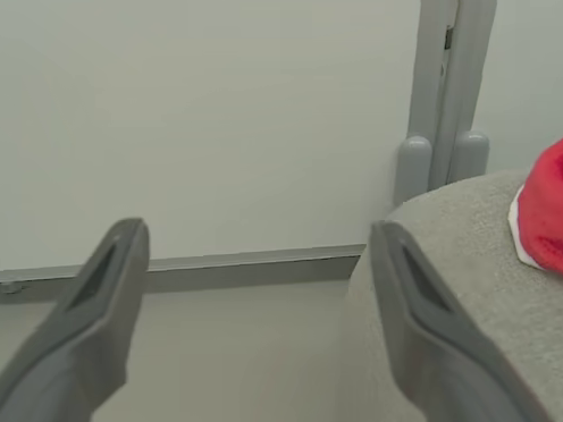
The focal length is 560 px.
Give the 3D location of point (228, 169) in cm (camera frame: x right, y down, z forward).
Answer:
(-6.4, -5.0, 67.1)

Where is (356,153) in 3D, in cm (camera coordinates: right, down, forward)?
(9.1, -6.8, 67.4)

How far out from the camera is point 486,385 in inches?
3.01

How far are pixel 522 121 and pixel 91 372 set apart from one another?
2.229ft

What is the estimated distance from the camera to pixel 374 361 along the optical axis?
0.358 meters

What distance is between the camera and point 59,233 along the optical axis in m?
0.701

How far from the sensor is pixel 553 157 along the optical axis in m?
0.364

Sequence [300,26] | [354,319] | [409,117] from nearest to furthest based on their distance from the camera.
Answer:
[354,319] → [300,26] → [409,117]

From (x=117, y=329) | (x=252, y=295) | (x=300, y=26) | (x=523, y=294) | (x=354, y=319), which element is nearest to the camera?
(x=117, y=329)

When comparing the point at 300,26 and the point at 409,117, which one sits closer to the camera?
the point at 300,26

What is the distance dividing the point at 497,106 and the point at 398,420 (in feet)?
1.497

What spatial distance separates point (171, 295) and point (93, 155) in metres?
0.251

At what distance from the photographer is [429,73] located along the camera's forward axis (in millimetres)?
628

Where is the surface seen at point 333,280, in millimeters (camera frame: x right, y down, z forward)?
(74, 101, 811)

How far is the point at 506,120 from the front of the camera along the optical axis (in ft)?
2.198

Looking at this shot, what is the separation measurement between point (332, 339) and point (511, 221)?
413 millimetres

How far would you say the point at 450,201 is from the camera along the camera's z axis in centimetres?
39.4

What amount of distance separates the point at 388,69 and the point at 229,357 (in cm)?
39.7

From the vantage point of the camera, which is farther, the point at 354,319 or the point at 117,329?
the point at 354,319

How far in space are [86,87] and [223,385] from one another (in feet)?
1.250

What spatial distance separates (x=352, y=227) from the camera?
0.736 m

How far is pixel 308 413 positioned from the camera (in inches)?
25.07

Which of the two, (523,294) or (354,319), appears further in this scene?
(354,319)
